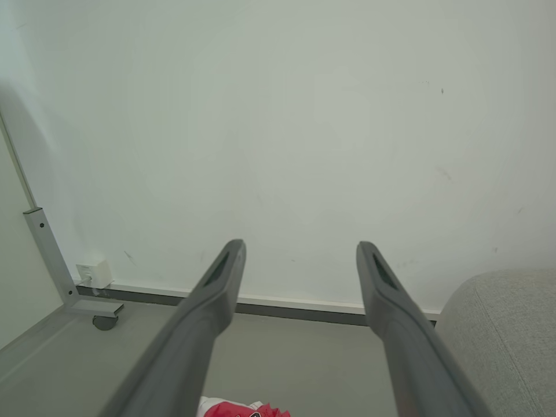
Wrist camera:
* **depth reading for the spot at column 439, row 66:** 51.5 centimetres
* **the spot at column 23, row 150 camera distance:** 91.5 centimetres
* **depth of the spot at column 144, row 160:** 78.7 centimetres
* **the spot at column 29, row 171 depth (from camera):** 93.0 centimetres
* **the spot at column 41, row 324 depth from viewpoint:** 81.3 centimetres
* **real distance the spot at column 29, row 171 to the spot at column 23, row 150:** 6.5 centimetres
* **the spot at column 129, row 136 depth estimate:** 77.8 centimetres
